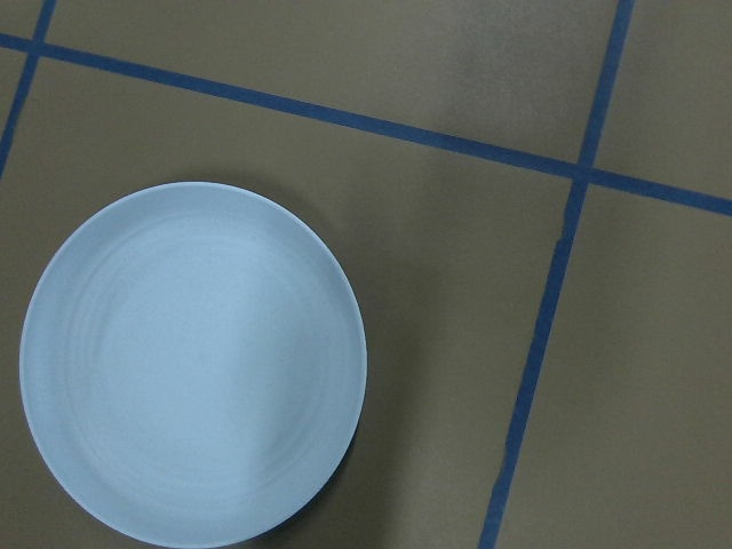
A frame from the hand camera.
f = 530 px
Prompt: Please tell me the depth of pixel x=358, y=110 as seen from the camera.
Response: About 36.0 centimeters from the camera.

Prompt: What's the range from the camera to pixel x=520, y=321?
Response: Close to 33.9 centimeters.

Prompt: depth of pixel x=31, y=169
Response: Around 38.1 centimeters.

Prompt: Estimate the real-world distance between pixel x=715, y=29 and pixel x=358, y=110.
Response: My estimate is 23.7 centimeters.

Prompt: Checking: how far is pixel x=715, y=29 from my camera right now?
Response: It's 34.0 centimeters away.

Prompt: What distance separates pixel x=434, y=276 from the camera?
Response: Maybe 34.7 centimeters.

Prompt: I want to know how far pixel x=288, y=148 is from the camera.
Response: Roughly 36.3 centimeters.

